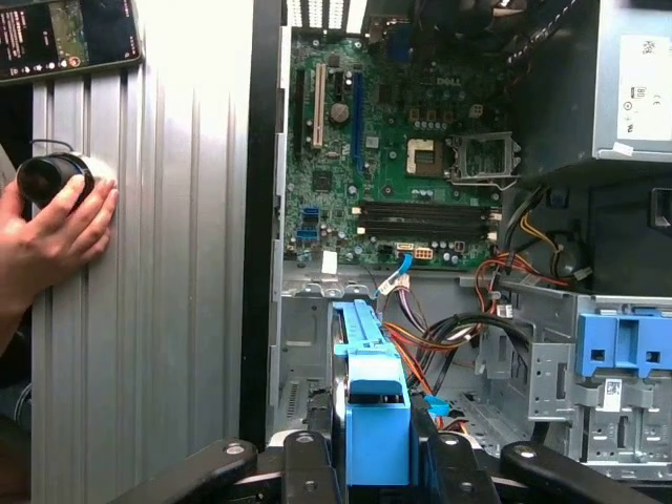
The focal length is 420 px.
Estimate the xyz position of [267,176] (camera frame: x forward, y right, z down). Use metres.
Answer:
(0.293, -0.049, -0.057)

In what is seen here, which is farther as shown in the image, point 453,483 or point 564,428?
point 564,428

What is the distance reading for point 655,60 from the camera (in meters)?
0.31

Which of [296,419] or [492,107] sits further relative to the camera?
[492,107]

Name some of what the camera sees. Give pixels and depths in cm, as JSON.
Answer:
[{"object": "dark round knob", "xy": [47, 177], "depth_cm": 40.9}]

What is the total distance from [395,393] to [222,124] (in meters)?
0.40

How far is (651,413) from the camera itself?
32.1cm

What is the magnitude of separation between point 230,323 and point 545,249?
36.9 centimetres

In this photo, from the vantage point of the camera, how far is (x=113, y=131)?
458 millimetres

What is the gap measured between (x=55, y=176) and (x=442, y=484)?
1.507 ft

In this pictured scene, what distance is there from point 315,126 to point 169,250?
8.34 inches

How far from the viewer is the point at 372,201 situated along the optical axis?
1.491 ft

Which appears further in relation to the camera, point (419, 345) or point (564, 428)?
point (419, 345)

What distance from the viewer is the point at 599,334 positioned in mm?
308

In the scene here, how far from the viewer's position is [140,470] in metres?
0.47

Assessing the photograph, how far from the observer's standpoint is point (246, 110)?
1.504ft

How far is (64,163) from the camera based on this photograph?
0.42 meters

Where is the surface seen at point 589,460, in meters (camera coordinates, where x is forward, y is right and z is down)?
(0.324, 0.200, 0.160)
